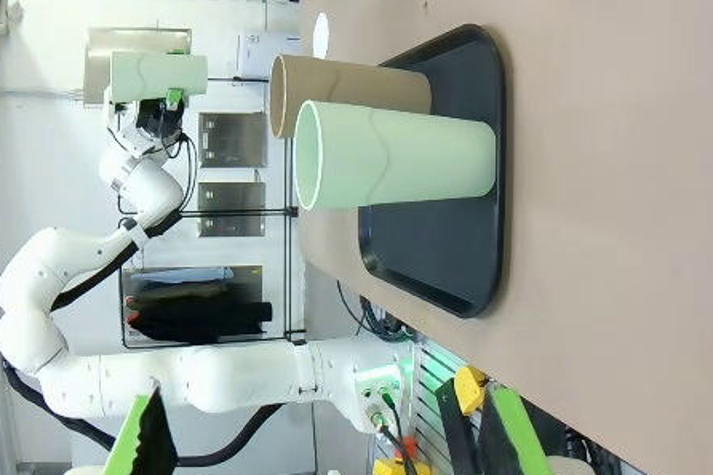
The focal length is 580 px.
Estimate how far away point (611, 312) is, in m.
0.342
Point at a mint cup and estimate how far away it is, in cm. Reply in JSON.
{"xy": [362, 155], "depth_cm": 42.3}
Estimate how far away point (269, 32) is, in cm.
428.1
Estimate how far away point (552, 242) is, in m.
0.402
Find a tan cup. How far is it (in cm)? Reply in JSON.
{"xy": [301, 79], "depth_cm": 53.8}
